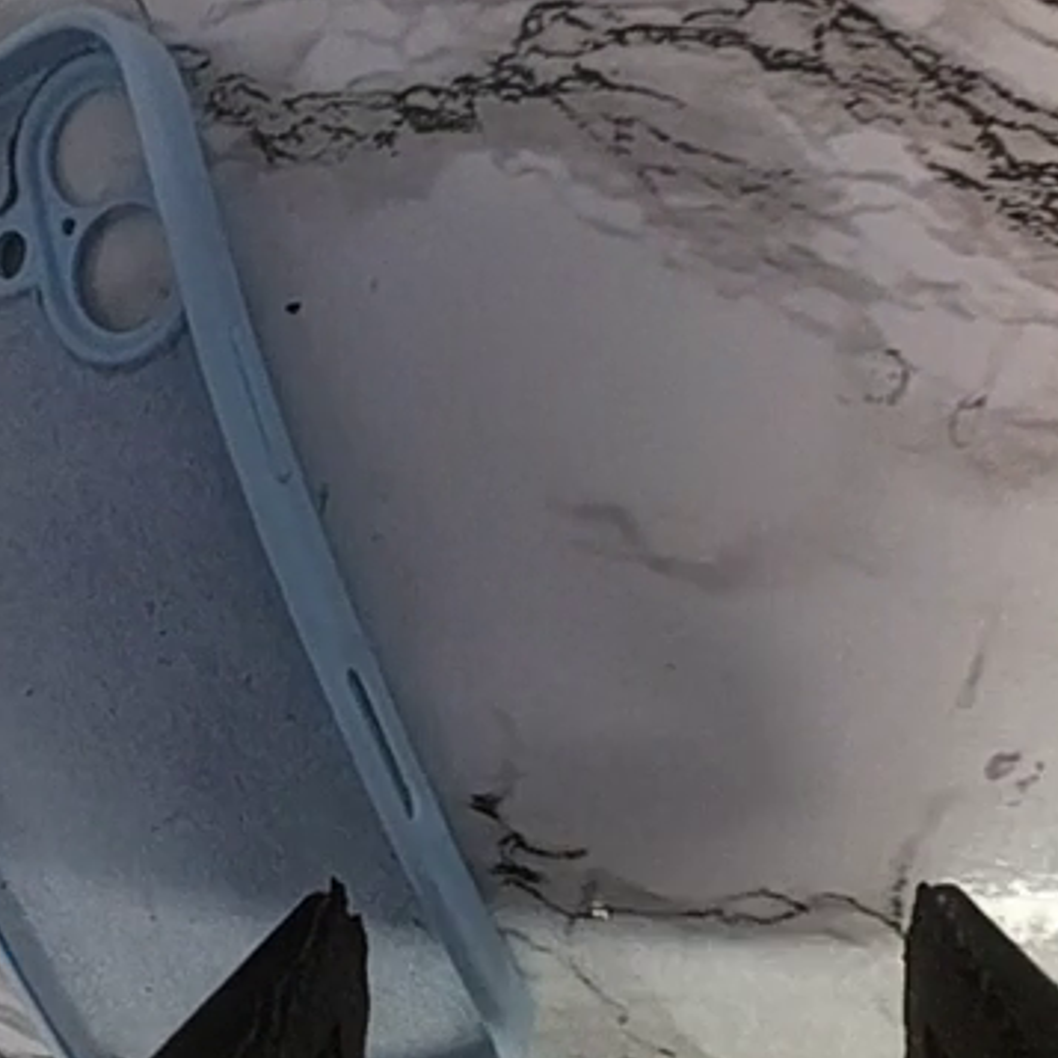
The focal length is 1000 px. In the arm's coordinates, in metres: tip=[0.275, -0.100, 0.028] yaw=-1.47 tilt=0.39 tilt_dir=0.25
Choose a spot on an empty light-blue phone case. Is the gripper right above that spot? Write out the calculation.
Empty light-blue phone case: pixel (102, 585)
Where the gripper would land: (645, 854)
Offset right in the image ≈ -0.070 m
Offset up in the image ≈ 0.032 m
Image right, in the arm's axes = (cos(yaw), sin(yaw)) = (cos(-1.47), sin(-1.47)) = (0.101, -0.995)
Image up, in the arm's axes = (-sin(yaw), cos(yaw)) = (0.995, 0.101)
Move = offset right · image right + offset up · image up = -0.070 · (0.101, -0.995) + 0.032 · (0.995, 0.101) = (0.025, 0.073) m
Target = tip + move = (0.275, -0.100) + (0.025, 0.073) = (0.300, -0.027) m
Length of the move = √(0.025² + 0.073²) = 0.077 m
Lined up (within 0.02 m)? 0.077 ≥ 0.02, so no
